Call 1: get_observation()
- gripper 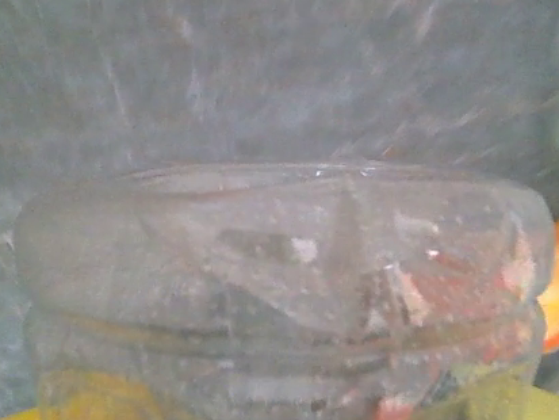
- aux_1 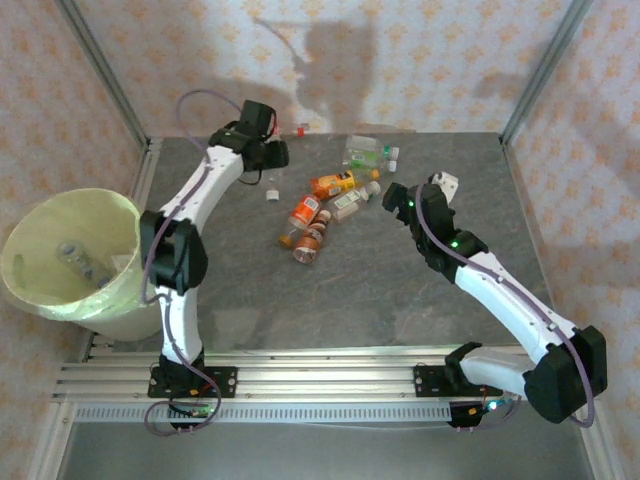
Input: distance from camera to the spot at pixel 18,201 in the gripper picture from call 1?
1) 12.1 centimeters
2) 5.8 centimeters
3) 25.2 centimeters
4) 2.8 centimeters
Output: 3
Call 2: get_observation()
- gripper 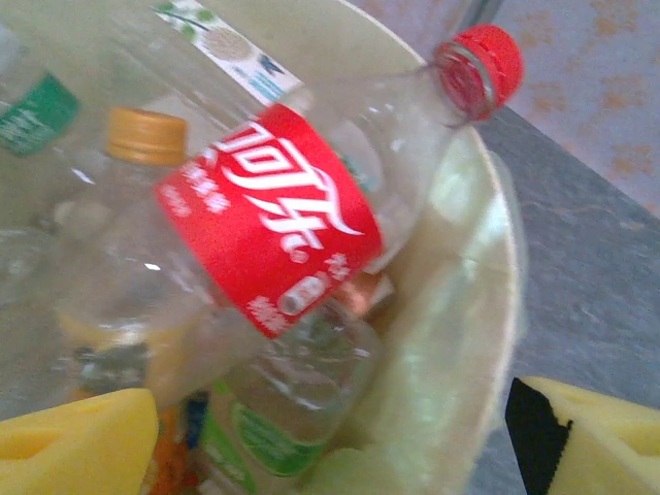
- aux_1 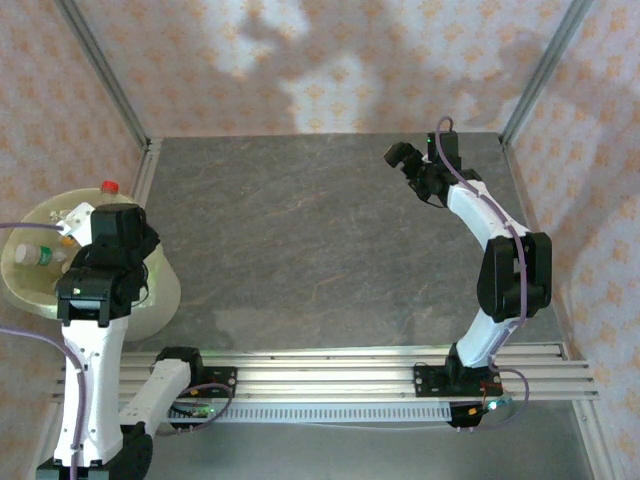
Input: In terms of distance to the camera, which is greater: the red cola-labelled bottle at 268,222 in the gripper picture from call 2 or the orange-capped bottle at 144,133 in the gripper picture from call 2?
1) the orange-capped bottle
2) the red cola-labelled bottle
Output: 1
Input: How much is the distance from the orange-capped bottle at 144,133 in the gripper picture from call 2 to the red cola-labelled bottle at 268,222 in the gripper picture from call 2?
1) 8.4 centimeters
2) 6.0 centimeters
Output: 1
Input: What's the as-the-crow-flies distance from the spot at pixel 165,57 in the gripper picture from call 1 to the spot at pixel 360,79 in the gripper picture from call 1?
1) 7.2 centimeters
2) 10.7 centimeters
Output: 2
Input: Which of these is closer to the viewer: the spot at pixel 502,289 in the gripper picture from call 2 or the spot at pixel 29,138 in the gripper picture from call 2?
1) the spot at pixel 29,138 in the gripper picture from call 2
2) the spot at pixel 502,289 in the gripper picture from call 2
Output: 2
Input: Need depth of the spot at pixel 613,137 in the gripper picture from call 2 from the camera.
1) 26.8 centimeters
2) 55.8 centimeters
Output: 2
